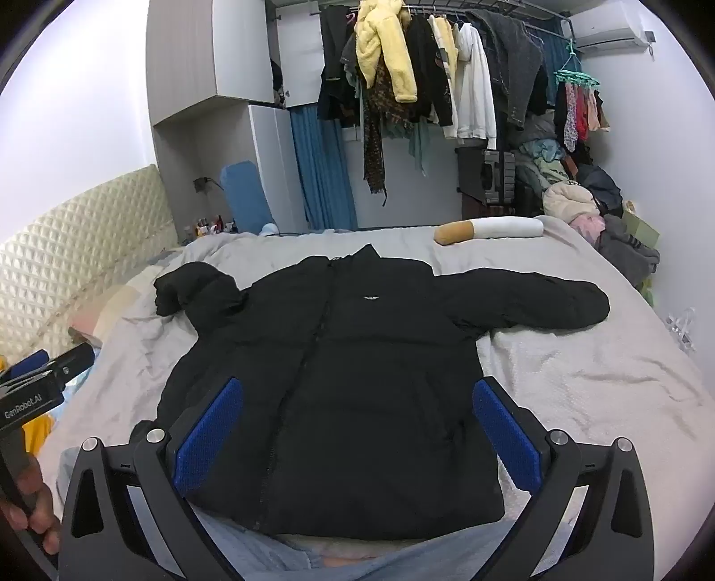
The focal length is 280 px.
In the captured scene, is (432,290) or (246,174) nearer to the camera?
(432,290)

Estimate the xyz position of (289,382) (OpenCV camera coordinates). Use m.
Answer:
(-0.102, 0.132, 0.409)

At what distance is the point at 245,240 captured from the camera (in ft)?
3.75

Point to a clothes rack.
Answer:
[444, 10]

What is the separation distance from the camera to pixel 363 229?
2558 millimetres

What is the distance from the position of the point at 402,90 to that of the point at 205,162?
1.27 metres

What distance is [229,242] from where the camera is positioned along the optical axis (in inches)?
43.71

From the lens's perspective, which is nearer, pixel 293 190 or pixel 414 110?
pixel 414 110

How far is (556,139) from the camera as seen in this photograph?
1.33 meters

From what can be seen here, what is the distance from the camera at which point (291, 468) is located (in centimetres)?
27.4

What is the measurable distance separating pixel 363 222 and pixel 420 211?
0.55 m

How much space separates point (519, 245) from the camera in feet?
2.65

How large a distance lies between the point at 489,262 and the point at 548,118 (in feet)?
5.32

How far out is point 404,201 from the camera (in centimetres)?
240.3

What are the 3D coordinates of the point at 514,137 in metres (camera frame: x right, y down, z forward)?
(1.255, -1.266, 1.619)

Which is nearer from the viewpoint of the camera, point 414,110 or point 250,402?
point 250,402

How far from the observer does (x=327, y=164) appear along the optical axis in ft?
6.98

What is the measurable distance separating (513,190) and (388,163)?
110.0cm
